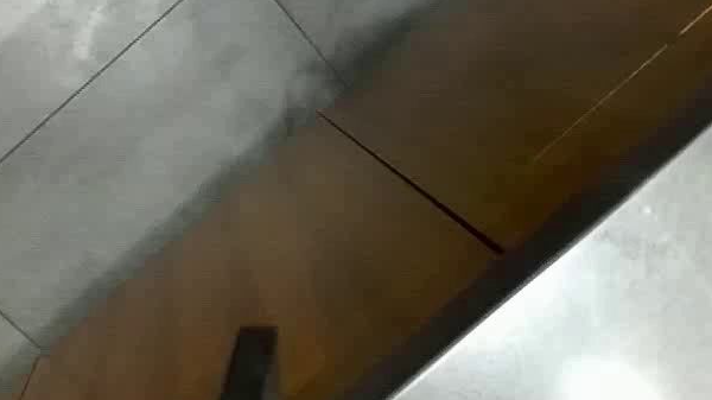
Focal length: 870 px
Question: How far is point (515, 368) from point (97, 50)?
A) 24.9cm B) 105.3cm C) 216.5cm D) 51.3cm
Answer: B)

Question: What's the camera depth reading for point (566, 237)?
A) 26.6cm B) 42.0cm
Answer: B)

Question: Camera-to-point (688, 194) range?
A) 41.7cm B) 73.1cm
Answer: A)

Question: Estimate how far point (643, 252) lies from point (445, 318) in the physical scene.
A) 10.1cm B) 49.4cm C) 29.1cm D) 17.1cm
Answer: A)

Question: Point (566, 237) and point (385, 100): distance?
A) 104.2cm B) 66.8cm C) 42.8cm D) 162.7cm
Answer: B)

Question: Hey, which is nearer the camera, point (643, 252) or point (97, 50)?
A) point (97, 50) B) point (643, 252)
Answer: B)

